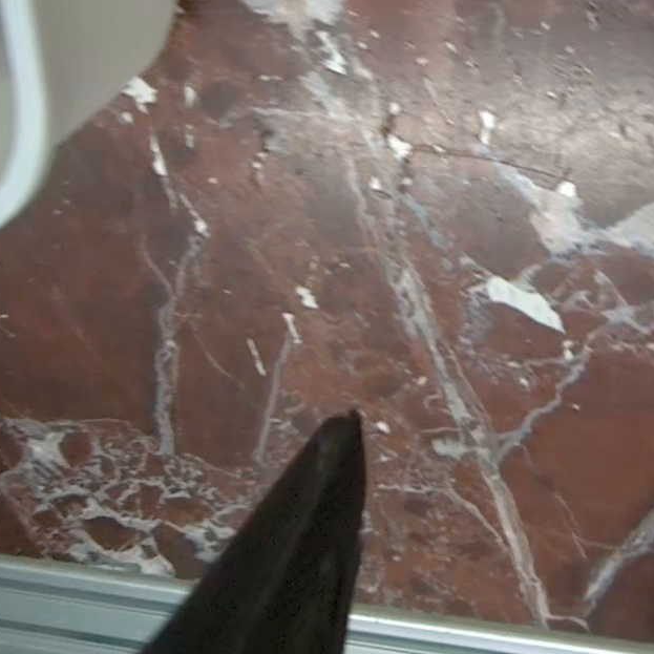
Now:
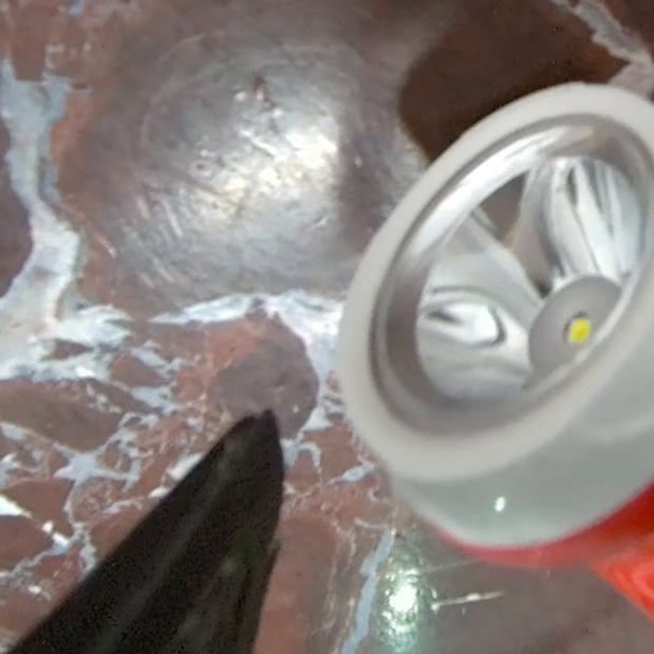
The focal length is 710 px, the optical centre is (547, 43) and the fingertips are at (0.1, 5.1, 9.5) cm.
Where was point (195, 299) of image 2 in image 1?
out of view
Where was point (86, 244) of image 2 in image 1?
out of view
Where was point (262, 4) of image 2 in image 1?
out of view
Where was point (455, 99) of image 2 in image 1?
out of view
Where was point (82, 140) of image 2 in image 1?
out of view
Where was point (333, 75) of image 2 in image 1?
out of view
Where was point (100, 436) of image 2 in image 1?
[647, 299]
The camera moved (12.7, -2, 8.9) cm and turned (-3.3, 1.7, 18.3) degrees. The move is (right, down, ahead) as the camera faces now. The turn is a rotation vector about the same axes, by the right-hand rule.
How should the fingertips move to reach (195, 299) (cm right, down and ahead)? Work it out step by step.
Match in image 1: out of view, so can't triangulate
Estimated depth ≈ 11.7 cm
Right of the camera ≈ -5.8 cm
Down from the camera ≈ 3.9 cm
From the fingertips = (right, down, depth) - fingertips = (-5.8, 3.9, 11.7) - (0.1, 5.1, 9.5) = (-5.9, -1.2, 2.2) cm
Would closing now pinch that exact spot? no
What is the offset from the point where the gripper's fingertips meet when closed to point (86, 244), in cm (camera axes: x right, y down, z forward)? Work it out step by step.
Match in image 1: out of view, so can't triangulate
Estimated depth ≈ 11.2 cm
Right of the camera ≈ -7.3 cm
Down from the camera ≈ 2.9 cm
From the fingertips = (right, down, depth) - fingertips = (-7.3, 2.9, 11.2) - (0.1, 5.1, 9.5) = (-7.4, -2.2, 1.7) cm
Would closing now pinch that exact spot? no
